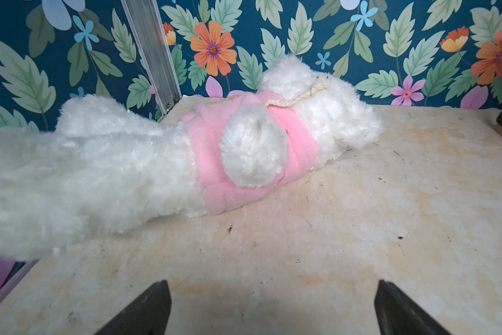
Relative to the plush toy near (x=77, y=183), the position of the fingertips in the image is lower.
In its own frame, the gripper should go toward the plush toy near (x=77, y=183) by 0.114 m to the left and 0.025 m up.
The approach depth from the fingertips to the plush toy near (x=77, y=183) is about 0.046 m.
